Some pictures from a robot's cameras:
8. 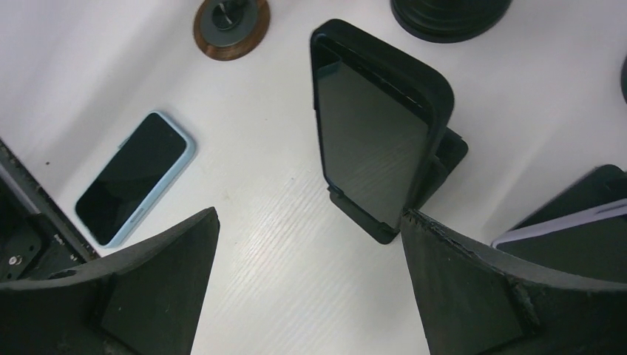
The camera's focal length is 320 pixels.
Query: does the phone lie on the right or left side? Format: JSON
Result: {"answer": "left"}
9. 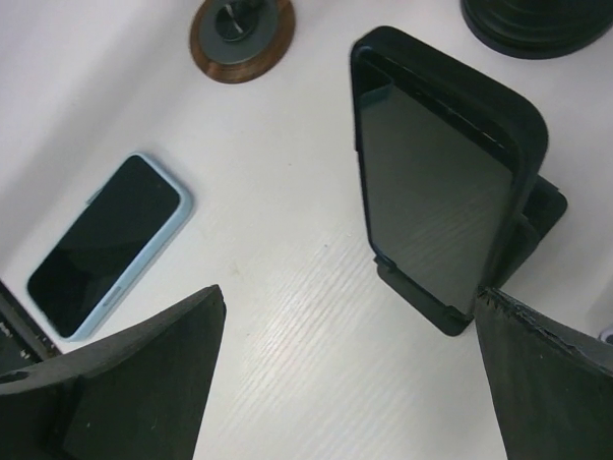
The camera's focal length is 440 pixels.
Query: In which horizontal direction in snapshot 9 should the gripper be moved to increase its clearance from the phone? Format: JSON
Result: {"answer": "right"}
